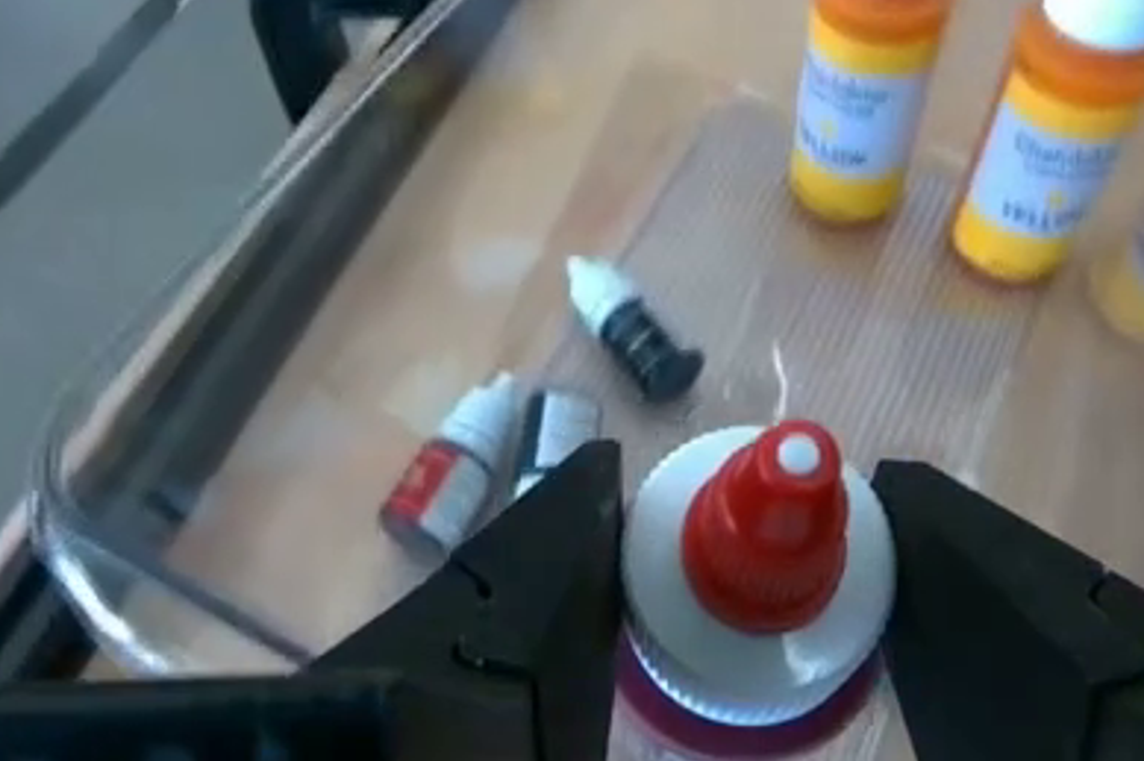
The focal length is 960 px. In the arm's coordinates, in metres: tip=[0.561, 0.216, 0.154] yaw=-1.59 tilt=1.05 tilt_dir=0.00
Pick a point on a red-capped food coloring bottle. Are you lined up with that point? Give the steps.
Red-capped food coloring bottle: at (757, 533)
Going straight down, the gripper lands at: (757, 493)
Offset right in the picture ~ -0.003 m
Offset up in the picture ~ -0.018 m
Picture right, in the arm's axes = (cos(yaw), sin(yaw)) = (cos(-1.59), sin(-1.59)) = (-0.019, -1.000)
Picture up, in the arm's axes = (-sin(yaw), cos(yaw)) = (1.000, -0.019)
Move = offset right * picture right + offset up * picture up = -0.003 * (-0.019, -1.000) + (-0.018) * (1.000, -0.019) = (-0.018, 0.003) m
New position = tip + move = (0.561, 0.216) + (-0.018, 0.003) = (0.543, 0.219) m
Length of the move = sqrt((-0.018)**2 + 0.003**2) = 0.018 m
Lined up (within 0.02 m)? 0.018 < 0.02, so yes
